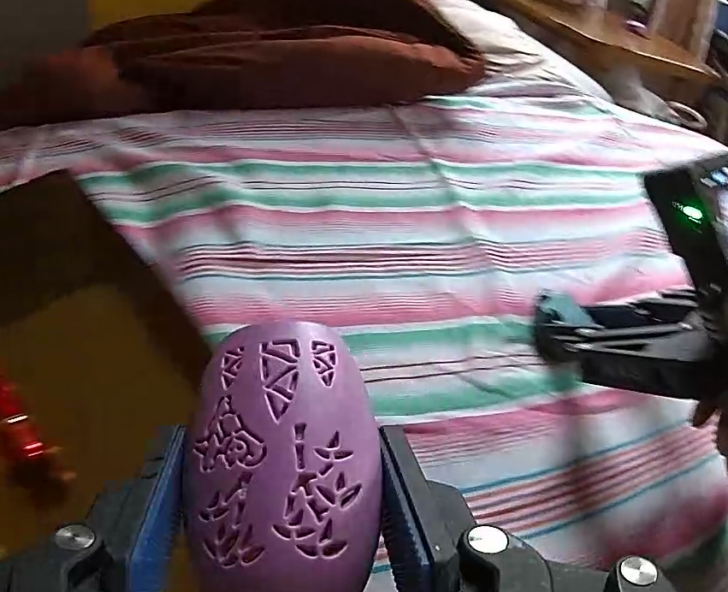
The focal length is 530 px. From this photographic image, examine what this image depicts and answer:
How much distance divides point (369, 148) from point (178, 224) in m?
0.196

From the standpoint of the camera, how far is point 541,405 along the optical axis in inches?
11.16

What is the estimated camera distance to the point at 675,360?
0.684 ft

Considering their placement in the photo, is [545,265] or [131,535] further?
[545,265]

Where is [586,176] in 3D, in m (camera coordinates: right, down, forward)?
(0.234, -0.121, 0.501)

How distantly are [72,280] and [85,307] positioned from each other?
2.8 centimetres

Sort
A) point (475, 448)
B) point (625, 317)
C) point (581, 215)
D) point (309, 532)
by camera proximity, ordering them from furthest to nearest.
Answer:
point (581, 215), point (625, 317), point (475, 448), point (309, 532)

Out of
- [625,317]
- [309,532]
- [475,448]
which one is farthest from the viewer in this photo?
[625,317]

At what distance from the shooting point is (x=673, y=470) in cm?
26.2

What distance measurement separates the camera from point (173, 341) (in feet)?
0.882

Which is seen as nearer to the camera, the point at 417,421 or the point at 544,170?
the point at 417,421

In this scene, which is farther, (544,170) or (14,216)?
(544,170)

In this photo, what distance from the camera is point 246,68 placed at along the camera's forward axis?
0.458 meters

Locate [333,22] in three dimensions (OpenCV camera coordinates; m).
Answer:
(-0.027, -0.336, 0.585)

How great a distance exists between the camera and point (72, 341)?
0.851ft

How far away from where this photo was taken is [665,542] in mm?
227

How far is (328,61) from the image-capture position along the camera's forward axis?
0.474 m

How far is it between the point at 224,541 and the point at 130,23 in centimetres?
72.6

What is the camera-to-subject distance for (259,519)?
0.088 metres

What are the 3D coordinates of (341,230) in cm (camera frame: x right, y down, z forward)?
(-1.5, -4.6, 36.7)

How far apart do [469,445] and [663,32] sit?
170.4cm

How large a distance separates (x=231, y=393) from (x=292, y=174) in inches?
12.78

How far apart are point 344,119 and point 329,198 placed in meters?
0.137
